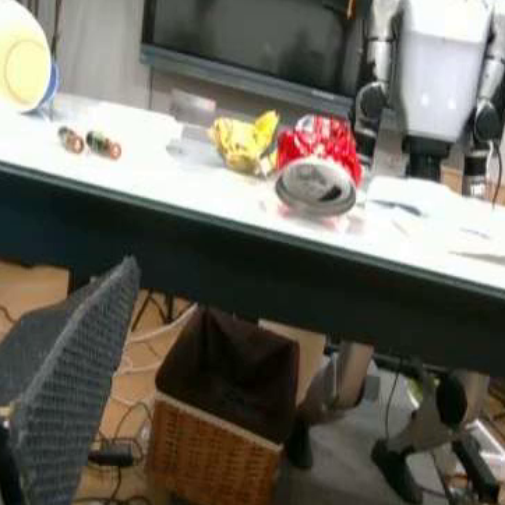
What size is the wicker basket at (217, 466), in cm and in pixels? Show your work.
Physical size ≈ 29.6 cm
Opposite edges: (151, 437), (272, 490)
Size in the image = √((272 - 151)² + (490 - 437)²) = 132 px
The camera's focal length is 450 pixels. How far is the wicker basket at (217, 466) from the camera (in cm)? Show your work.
Distance from the camera = focal length · physical size / size in the image = 450 · 29.6 / 132 = 100.9 cm
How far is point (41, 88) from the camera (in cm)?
47.4
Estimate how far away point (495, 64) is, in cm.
111.2
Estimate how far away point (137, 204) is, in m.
0.260
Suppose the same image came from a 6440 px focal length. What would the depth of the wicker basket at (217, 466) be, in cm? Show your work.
Distance from the camera = focal length · physical size / size in the image = 6440 · 29.6 / 132 = 1444.1 cm
